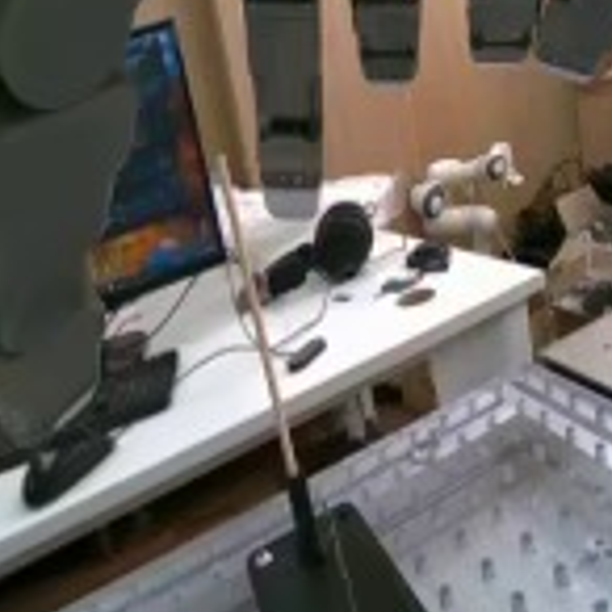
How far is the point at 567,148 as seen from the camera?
3.21m

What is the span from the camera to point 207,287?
129.0 cm

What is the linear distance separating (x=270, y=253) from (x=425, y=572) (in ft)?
2.80

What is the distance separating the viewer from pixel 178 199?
3.233 feet

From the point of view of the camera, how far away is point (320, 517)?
0.35m

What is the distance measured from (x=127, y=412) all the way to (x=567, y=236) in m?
2.68

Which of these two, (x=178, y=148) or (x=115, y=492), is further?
(x=178, y=148)

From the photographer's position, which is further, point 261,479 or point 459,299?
point 261,479

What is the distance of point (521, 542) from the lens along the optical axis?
29.6 centimetres

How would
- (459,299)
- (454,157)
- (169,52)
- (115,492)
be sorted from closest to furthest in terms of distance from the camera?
(115,492) < (459,299) < (169,52) < (454,157)

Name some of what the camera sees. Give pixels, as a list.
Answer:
- rod [257,299]

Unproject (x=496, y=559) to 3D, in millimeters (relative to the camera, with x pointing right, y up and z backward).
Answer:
(98, -98, -293)

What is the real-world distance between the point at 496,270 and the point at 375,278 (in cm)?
22.1

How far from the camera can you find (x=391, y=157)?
2.78 m

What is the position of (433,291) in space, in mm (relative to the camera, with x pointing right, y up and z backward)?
(192, 17, -856)

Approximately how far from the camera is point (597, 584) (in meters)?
0.26

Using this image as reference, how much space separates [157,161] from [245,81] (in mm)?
1599

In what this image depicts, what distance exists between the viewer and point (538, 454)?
35.1 centimetres
